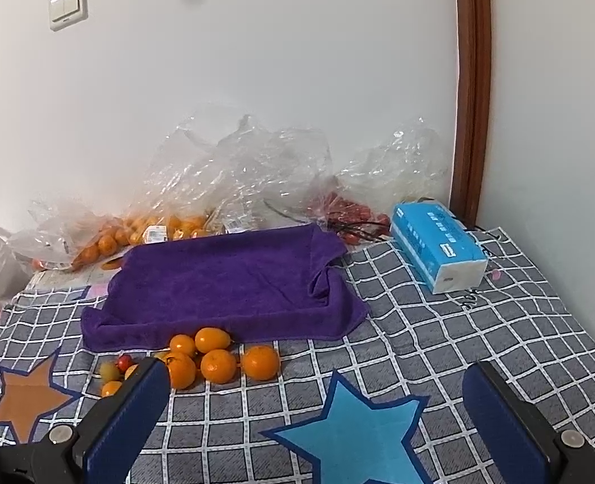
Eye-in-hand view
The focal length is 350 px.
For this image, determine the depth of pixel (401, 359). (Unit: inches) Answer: 14.3 inches
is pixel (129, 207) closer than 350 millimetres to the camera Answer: nope
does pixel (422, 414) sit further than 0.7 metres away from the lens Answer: nope
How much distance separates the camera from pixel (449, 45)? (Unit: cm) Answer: 59.0 centimetres
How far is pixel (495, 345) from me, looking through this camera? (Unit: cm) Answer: 35.8 centimetres
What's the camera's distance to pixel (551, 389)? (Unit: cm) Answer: 28.4 centimetres
